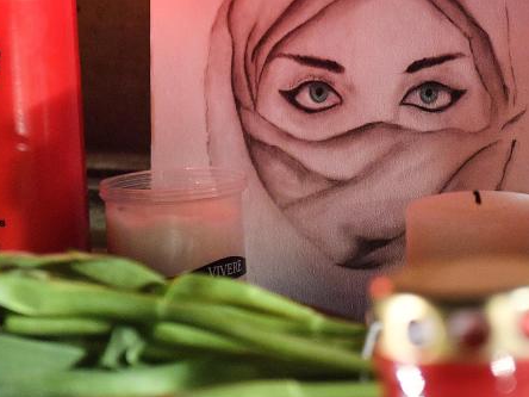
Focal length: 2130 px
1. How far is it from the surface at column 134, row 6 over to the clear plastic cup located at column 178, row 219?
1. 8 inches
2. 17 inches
1
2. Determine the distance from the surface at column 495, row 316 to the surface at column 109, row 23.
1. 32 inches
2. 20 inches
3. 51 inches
2
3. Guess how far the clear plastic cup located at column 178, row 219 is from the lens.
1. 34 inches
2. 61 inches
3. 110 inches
1
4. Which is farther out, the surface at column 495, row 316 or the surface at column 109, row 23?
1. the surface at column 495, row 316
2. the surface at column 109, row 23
2
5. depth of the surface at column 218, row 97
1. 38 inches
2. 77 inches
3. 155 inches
1
